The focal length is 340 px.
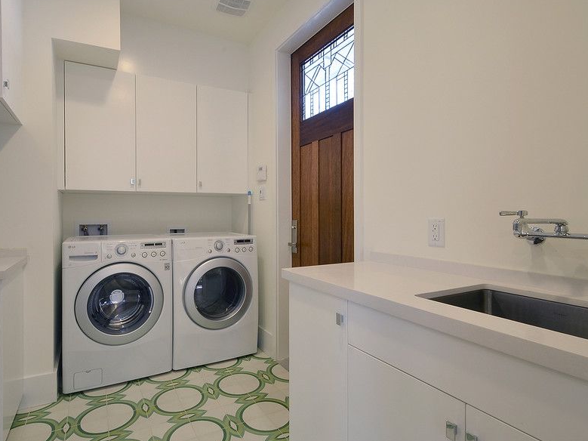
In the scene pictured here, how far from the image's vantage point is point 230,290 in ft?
8.47

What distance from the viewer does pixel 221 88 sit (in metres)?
2.84

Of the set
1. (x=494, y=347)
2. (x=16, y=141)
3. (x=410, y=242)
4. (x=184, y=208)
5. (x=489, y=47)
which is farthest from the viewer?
(x=184, y=208)

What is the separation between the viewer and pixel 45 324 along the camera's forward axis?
6.39 feet

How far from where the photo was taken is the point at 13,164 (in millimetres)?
1837

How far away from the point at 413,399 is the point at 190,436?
128 cm

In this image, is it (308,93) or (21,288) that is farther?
(308,93)

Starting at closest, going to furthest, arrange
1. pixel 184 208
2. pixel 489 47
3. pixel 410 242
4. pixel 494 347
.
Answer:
pixel 494 347 < pixel 489 47 < pixel 410 242 < pixel 184 208

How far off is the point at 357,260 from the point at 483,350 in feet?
3.37

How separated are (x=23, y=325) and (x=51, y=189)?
0.80m

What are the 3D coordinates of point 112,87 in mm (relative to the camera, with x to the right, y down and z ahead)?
(-1319, -965, 2359)

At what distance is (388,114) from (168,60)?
209cm

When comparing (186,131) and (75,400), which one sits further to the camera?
(186,131)

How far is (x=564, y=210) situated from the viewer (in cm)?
102

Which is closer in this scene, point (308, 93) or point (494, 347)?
point (494, 347)

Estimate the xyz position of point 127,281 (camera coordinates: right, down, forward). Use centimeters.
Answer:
(-111, 40, 219)

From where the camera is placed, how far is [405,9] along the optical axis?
4.98 ft

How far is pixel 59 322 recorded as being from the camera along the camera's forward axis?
222 centimetres

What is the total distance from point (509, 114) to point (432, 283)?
2.04ft

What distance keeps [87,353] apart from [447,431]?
6.83 ft

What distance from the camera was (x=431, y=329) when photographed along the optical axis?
84 cm

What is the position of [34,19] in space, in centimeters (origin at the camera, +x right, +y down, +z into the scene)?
(-152, -118, 188)

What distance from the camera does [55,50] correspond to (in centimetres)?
206
